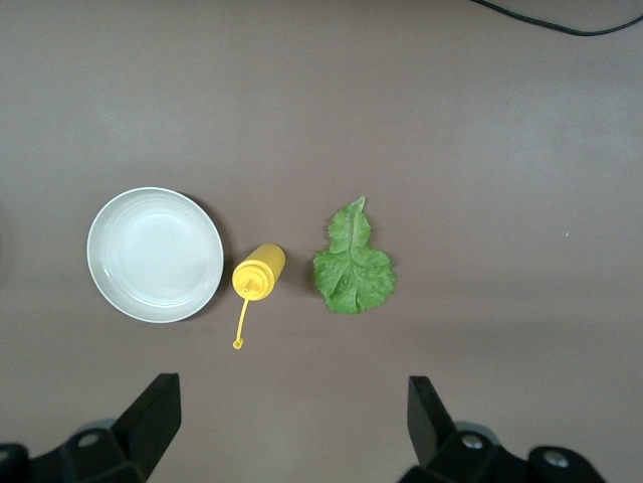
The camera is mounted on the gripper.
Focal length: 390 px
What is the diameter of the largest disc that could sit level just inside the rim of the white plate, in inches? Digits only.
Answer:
7.4
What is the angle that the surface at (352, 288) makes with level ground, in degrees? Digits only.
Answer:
5
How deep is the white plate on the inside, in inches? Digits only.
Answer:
0.8
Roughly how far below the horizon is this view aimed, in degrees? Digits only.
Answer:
81
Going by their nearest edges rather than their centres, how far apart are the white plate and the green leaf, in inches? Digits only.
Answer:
5.3
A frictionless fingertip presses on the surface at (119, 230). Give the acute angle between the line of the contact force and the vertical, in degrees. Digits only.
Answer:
17
